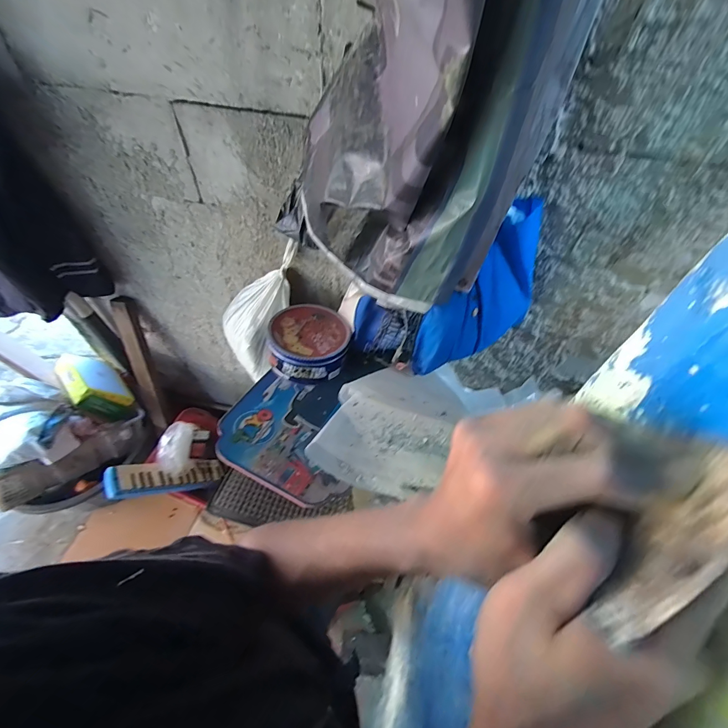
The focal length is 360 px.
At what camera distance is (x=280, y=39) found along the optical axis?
1.900 ft

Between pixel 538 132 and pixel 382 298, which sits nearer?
pixel 538 132

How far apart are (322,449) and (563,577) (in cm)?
46.4

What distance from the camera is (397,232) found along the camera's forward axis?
21.77 inches

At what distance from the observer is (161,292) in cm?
113.6

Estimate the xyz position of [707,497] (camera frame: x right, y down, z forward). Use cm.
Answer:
(13.2, 5.2, 13.9)

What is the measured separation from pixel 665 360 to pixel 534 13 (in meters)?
0.341

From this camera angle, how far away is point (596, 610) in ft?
0.433

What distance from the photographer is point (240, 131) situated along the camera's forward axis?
27.68 inches

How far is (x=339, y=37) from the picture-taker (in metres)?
0.562

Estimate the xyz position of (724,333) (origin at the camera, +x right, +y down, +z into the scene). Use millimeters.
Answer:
(155, -13, 155)

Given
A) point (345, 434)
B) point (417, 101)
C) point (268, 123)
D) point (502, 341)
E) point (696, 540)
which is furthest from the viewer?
point (502, 341)

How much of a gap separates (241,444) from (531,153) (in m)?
0.681

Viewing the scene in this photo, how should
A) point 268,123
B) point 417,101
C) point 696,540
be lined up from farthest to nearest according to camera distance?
1. point 268,123
2. point 417,101
3. point 696,540

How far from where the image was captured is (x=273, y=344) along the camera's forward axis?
80.3 cm

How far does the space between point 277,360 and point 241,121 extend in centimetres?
47.7

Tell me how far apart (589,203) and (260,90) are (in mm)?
620

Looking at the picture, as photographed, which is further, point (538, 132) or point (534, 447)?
point (538, 132)

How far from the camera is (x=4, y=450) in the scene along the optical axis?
1.069 m

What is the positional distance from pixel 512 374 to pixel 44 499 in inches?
63.15

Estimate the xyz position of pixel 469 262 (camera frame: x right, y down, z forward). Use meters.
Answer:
(0.172, -0.165, 0.587)

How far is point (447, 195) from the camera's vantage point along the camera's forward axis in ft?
1.547
